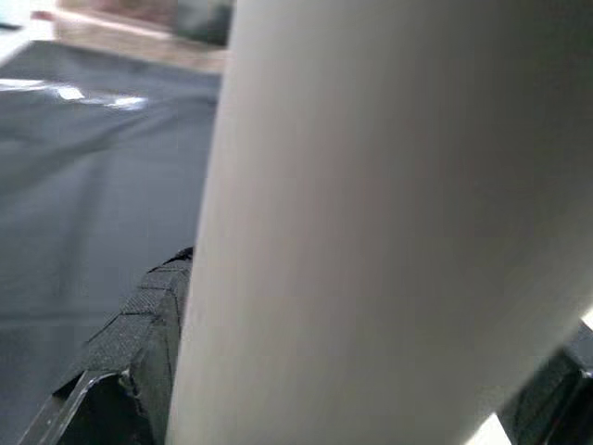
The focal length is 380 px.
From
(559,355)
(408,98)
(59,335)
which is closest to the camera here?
(408,98)

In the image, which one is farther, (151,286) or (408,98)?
(151,286)

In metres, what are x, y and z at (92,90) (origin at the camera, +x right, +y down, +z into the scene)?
(-0.259, -0.164, 0.470)

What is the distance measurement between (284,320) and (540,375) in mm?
47

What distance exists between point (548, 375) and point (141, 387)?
0.07 m

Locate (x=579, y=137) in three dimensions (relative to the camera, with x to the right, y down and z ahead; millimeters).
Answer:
(29, -9, 38)

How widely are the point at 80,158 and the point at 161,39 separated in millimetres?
646

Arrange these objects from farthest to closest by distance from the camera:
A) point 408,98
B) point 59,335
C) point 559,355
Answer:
point 59,335 > point 559,355 > point 408,98

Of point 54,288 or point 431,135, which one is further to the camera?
point 54,288

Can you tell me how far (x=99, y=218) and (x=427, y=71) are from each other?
0.899ft

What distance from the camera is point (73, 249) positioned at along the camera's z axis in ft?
0.77

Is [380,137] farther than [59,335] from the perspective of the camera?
No

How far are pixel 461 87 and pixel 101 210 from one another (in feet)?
0.93

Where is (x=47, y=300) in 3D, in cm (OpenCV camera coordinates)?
(-13.3, 4.3, 19.9)

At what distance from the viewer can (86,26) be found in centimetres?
81.6

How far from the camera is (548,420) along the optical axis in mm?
64

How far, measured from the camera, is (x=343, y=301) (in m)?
0.05

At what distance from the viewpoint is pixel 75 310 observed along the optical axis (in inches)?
7.80

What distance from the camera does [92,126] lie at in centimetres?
38.4

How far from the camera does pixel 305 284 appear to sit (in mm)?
48

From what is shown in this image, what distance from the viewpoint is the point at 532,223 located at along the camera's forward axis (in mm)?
41

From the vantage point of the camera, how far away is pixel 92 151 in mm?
341
